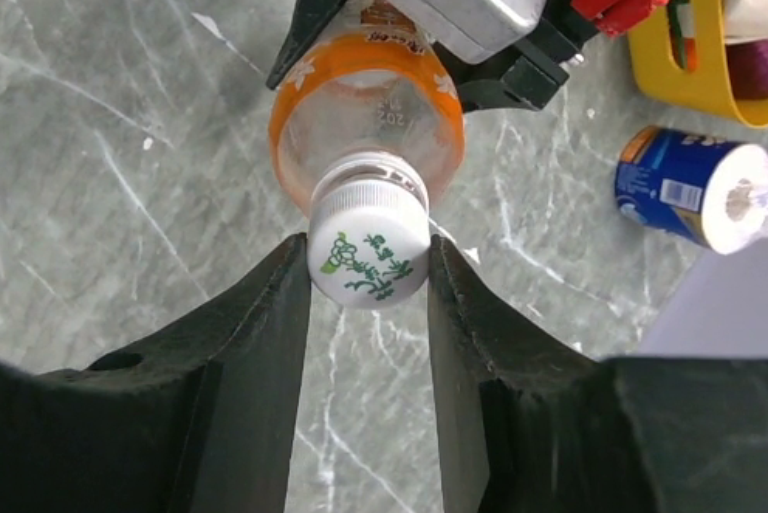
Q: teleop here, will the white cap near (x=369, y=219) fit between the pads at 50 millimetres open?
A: Yes
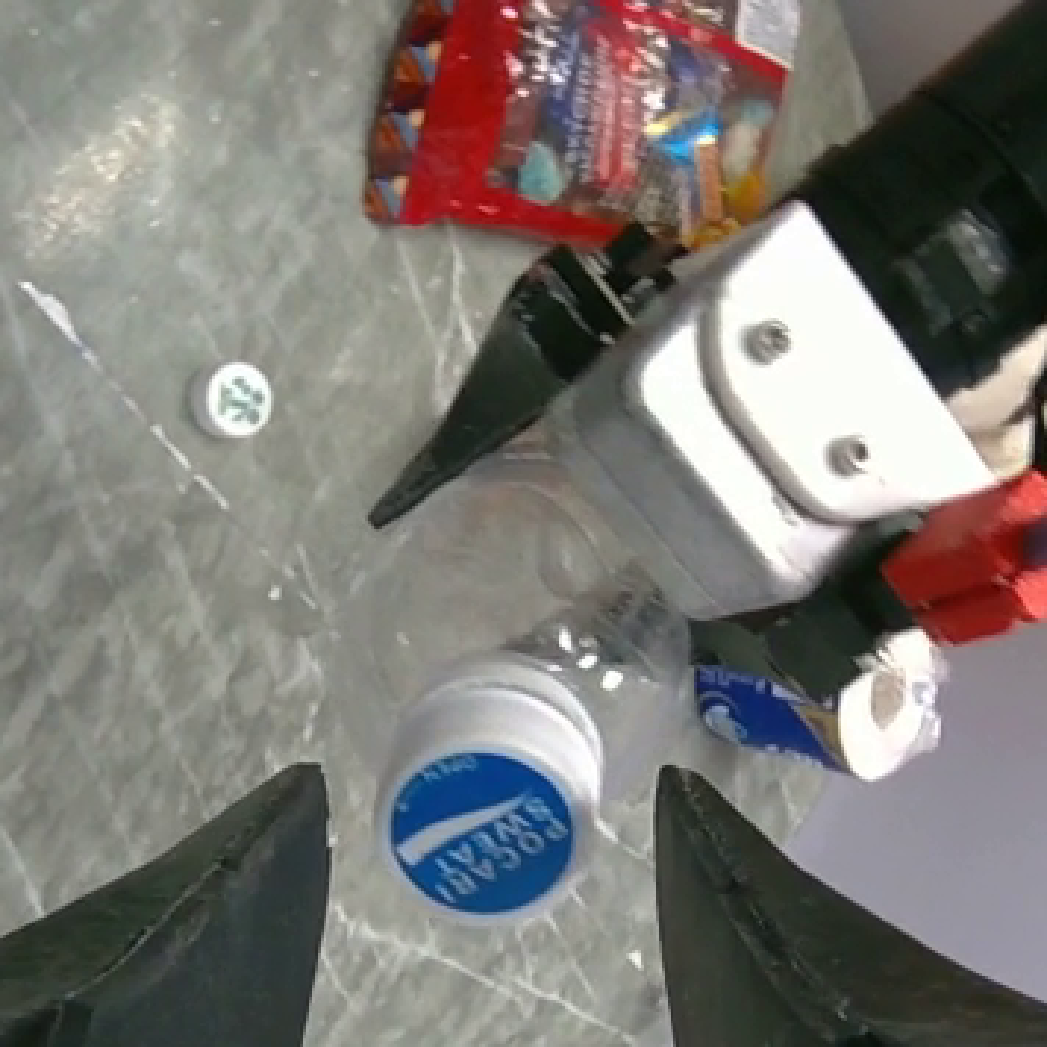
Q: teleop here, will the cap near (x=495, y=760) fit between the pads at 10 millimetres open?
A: No
